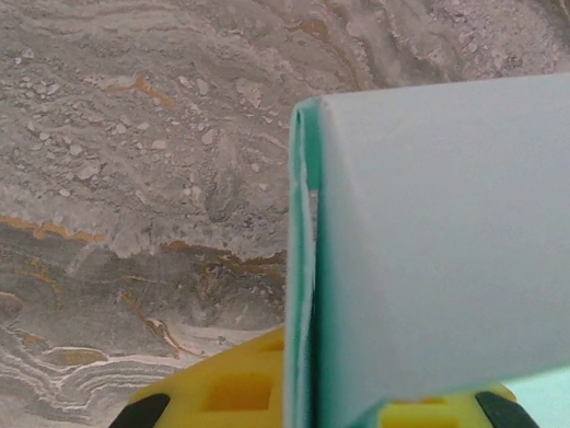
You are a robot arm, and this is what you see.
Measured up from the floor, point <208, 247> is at 0.0 inches.
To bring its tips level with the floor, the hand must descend 2.1 inches.
